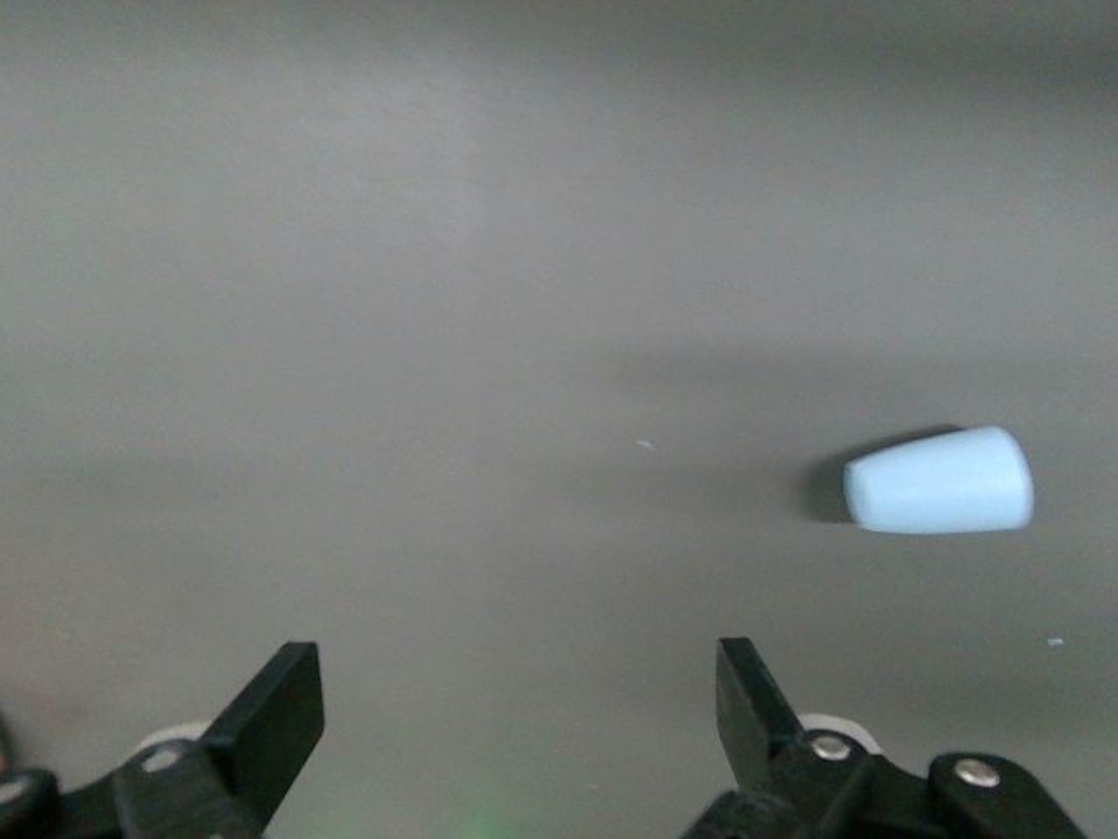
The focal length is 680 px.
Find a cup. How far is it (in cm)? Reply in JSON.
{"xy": [961, 481], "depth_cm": 47.6}
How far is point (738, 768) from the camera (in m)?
0.134
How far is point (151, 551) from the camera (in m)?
0.579
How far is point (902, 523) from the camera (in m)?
0.497
